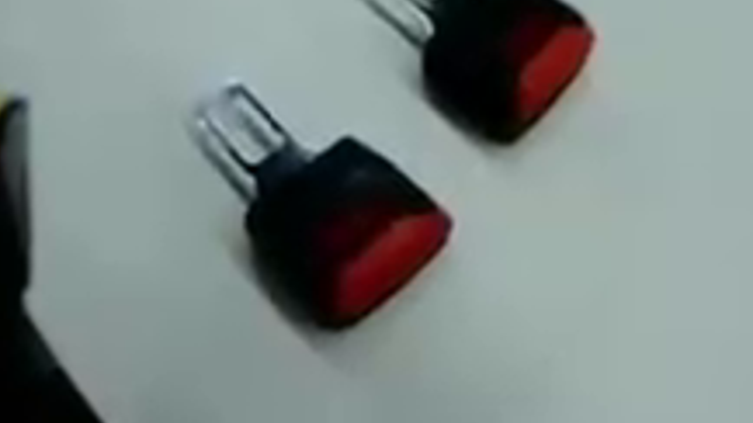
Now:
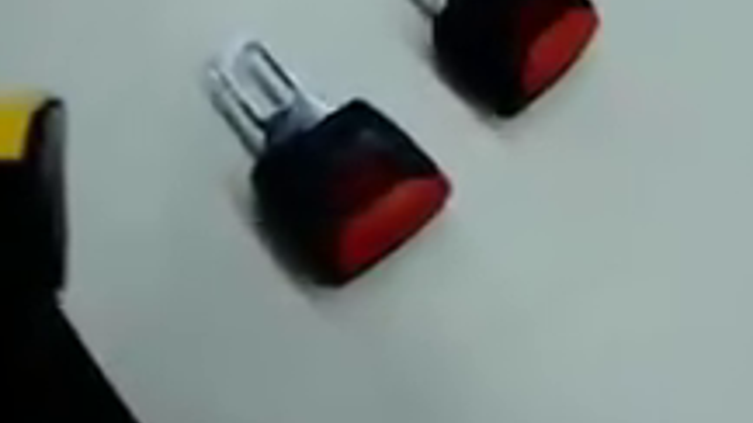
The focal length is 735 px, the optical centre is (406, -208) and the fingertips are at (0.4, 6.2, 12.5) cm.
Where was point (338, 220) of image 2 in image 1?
[336, 263]
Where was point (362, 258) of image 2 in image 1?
[364, 300]
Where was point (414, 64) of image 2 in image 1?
[405, 96]
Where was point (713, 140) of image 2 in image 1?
[723, 151]
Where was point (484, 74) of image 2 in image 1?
[478, 102]
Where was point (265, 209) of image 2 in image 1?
[261, 256]
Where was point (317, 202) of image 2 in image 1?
[313, 246]
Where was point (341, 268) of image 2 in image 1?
[343, 312]
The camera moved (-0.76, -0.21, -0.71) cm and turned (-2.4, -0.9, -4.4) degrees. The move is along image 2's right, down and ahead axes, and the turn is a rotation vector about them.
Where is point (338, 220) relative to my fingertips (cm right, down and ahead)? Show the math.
Same point in image 1: (336, 263)
Lens distortion: too large to triangulate
Estimated depth ≈ 18.5 cm
Right of the camera ≈ -2.0 cm
Down from the camera ≈ 12.3 cm
Offset = (right, down, depth) - fingertips = (-2.0, 12.3, 18.5) - (0.4, 6.2, 12.5) = (-2.4, 6.1, 6.0) cm
Between the fingers? no
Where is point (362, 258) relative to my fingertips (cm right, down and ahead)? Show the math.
Same point in image 1: (364, 300)
Lens distortion: too large to triangulate
Estimated depth ≈ 18.7 cm
Right of the camera ≈ -1.3 cm
Down from the camera ≈ 13.9 cm
Offset = (right, down, depth) - fingertips = (-1.3, 13.9, 18.7) - (0.4, 6.2, 12.5) = (-1.7, 7.7, 6.2) cm
Between the fingers? no
